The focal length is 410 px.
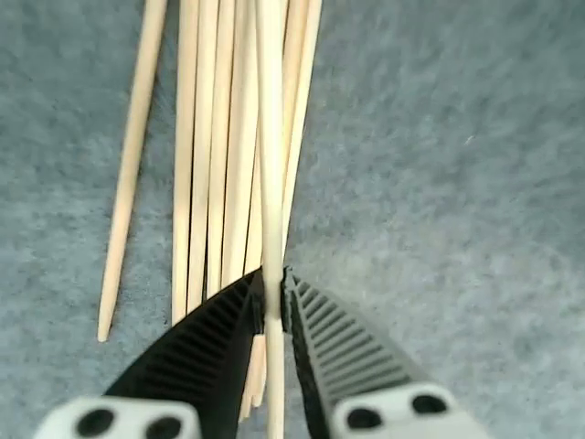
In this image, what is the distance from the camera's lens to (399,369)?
85 millimetres

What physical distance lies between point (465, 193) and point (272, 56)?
8.7 cm

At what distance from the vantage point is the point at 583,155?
14.2 cm

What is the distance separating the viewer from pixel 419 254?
159 millimetres

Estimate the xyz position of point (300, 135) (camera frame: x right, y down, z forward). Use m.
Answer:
(0.003, -0.028, 0.136)

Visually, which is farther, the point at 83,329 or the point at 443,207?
the point at 83,329

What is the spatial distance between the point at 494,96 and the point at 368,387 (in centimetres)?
10.2

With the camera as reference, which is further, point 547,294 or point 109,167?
point 547,294

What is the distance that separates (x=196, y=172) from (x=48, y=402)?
0.464 ft

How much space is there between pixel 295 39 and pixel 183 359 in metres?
0.094

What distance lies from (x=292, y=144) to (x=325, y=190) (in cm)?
2.2

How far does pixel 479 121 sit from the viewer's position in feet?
0.448

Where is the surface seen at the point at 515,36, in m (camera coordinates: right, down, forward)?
(0.068, -0.056, 0.126)

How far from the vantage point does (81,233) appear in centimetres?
15.6

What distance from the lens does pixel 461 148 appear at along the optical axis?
0.141m

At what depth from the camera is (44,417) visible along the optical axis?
7.85 inches

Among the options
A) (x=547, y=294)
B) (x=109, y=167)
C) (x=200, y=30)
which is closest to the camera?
(x=200, y=30)

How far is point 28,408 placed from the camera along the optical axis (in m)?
0.196

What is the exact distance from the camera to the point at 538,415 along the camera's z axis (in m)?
0.199

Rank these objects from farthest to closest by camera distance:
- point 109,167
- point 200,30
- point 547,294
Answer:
point 547,294 → point 109,167 → point 200,30

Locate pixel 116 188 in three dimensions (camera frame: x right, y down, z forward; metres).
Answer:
(-0.063, -0.011, 0.148)

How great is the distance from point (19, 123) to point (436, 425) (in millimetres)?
149

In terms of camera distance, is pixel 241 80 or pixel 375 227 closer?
pixel 241 80
